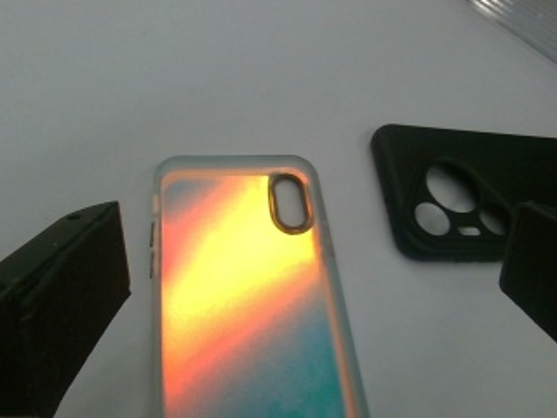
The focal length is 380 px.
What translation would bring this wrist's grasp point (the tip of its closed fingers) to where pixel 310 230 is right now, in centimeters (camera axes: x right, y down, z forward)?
(0.6, 0.8, 6.2)

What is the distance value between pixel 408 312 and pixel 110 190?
14.0cm

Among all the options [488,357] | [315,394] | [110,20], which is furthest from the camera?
[110,20]

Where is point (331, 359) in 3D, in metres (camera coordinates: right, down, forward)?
(0.021, 0.059, 0.149)

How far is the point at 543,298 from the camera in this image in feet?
0.268

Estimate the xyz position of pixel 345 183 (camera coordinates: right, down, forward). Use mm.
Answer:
(34, -13, 192)

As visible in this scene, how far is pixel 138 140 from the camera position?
0.589 ft

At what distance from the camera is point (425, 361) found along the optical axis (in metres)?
0.156

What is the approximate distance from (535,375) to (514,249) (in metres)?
0.111

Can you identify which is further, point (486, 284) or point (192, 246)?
point (486, 284)

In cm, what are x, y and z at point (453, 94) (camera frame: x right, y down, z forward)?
(11.3, -7.3, 24.4)

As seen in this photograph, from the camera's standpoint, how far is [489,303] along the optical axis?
175mm

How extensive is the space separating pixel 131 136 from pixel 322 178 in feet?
0.312

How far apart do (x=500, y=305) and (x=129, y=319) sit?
0.534 ft

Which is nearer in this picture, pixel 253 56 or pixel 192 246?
pixel 192 246

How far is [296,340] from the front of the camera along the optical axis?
0.490 ft

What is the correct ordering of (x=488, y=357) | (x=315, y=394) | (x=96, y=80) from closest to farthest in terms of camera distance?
1. (x=315, y=394)
2. (x=488, y=357)
3. (x=96, y=80)

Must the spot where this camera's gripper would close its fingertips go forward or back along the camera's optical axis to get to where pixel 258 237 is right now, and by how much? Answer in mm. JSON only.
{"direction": "forward", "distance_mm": 55}

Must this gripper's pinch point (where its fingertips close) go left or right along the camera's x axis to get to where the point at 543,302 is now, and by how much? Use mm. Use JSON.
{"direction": "right", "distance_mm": 49}

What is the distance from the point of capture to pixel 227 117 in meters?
0.198

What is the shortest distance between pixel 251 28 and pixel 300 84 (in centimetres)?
5.2

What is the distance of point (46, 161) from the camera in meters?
0.164

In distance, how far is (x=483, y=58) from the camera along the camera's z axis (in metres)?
0.270

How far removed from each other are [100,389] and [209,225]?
0.240 feet

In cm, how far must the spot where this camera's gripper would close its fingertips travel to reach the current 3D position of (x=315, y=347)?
6.5

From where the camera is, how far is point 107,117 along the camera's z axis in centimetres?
18.2
